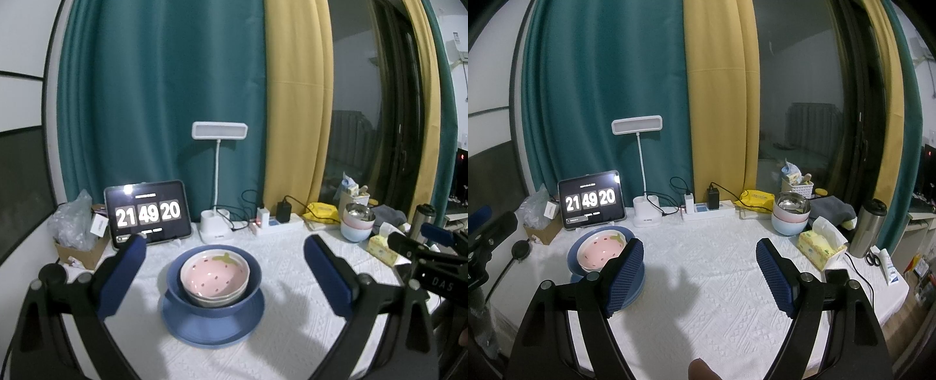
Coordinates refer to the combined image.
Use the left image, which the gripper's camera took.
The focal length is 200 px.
**Judging by depth only, is the point at (x=157, y=124) nearer to the viewer than the point at (x=239, y=262)? Answer yes or no.**
no

**What's the distance from my viewpoint to the point at (x=169, y=113)? (Unit: m)**
0.555 m

**Please estimate how far the clock at (x=148, y=214) lies from the point at (x=169, y=113). (Unit: m)**
0.309 m

**Camera-to-clock at (x=148, y=214) range? (Unit: m)**
0.536 m

**Is the point at (x=201, y=295) nearer the camera than the point at (x=162, y=197) is? Answer yes or no.**
yes

**Kindly provide the distance between the point at (x=162, y=197) and the point at (x=201, y=295). (Unit: m)**
0.330 m

**Compute the depth of the point at (x=165, y=124) in camera coordinates. (Unit: m)**
0.562 m

**Please determine how far apart the point at (x=157, y=124) and the point at (x=270, y=197) are. (Unit: m)**
0.442 m

